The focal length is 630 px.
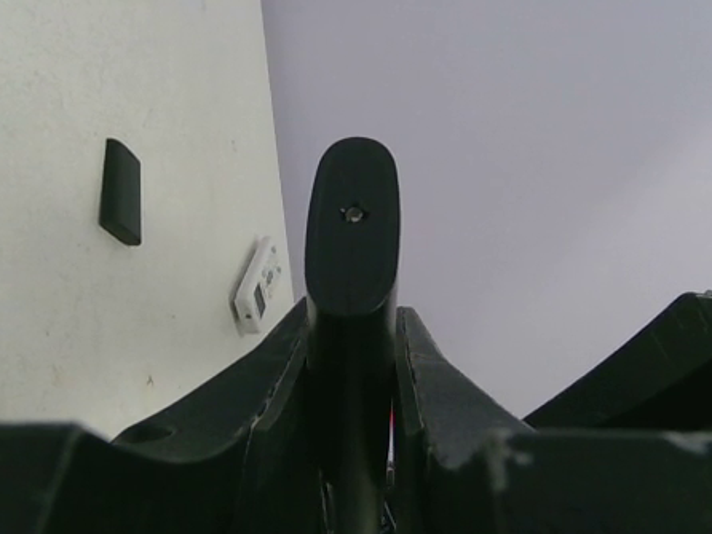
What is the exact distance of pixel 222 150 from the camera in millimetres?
630

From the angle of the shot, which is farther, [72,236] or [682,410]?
[72,236]

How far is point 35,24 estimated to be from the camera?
343 millimetres

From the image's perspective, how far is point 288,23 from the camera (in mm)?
885

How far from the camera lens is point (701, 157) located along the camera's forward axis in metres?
0.807

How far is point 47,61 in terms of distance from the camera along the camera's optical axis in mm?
351

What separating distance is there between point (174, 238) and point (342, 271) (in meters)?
0.428

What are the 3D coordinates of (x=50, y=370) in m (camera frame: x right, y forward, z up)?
(-0.156, 0.328, -0.053)

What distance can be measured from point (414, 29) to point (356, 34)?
8.1 cm

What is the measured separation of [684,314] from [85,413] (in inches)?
12.14

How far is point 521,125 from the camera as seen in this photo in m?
0.839

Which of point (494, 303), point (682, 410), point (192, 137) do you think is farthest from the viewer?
point (494, 303)

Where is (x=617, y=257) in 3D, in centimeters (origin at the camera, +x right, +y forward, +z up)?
(34.7, 82.1, 1.3)

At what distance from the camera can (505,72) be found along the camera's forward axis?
84.3 centimetres

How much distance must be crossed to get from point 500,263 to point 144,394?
544mm

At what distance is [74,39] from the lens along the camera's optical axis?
0.380 m

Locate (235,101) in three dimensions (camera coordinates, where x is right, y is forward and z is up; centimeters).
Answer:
(-13.3, 69.2, 18.3)

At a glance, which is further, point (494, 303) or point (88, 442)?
point (494, 303)

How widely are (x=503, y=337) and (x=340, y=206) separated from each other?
2.546ft

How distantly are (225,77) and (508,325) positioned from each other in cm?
47.6

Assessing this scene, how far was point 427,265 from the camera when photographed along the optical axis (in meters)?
0.853

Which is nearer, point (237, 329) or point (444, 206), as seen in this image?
point (237, 329)

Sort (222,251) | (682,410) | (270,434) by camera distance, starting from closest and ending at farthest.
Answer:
(270,434)
(682,410)
(222,251)
